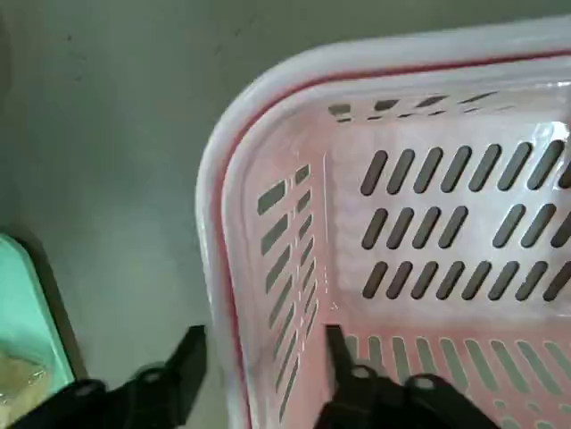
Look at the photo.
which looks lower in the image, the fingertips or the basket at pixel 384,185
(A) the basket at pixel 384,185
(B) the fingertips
(B)
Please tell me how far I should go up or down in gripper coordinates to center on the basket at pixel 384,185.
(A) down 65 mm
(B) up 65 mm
(B)
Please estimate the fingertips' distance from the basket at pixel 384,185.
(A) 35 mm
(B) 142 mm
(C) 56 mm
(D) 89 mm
(B)
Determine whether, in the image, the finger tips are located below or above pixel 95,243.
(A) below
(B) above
(A)
